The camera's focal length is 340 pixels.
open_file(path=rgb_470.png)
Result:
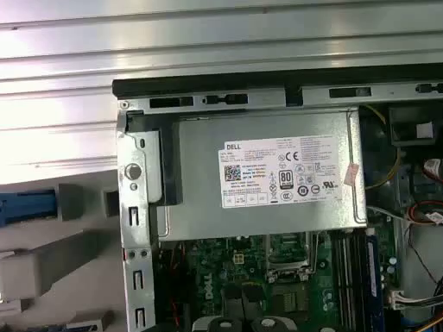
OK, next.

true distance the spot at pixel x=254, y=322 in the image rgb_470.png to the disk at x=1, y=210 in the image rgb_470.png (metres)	0.22
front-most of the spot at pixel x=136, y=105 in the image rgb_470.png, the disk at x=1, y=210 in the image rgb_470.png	spot at pixel x=136, y=105 in the image rgb_470.png
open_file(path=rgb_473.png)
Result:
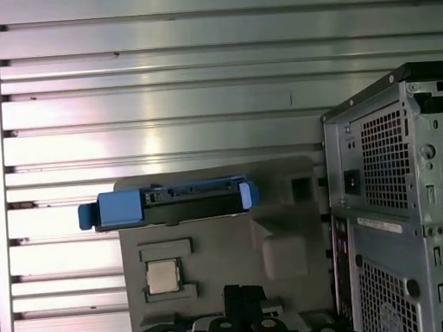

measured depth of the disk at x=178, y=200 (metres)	0.22
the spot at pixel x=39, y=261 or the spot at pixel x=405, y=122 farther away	spot at pixel x=39, y=261
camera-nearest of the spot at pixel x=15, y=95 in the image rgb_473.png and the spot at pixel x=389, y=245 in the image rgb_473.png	spot at pixel x=389, y=245 in the image rgb_473.png
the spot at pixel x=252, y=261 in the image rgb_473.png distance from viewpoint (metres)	0.37
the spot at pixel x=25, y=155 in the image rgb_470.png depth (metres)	0.38
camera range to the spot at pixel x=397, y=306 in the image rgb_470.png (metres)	0.34
